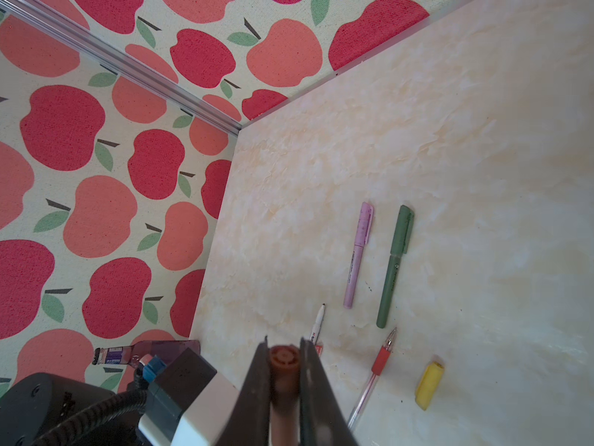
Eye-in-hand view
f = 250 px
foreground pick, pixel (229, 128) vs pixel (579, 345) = Pixel (579, 345).
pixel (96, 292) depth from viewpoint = 23 inches.
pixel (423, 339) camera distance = 11 inches.
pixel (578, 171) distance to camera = 9 inches.
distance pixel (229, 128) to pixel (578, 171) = 31 inches.
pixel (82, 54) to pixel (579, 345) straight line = 37 inches.
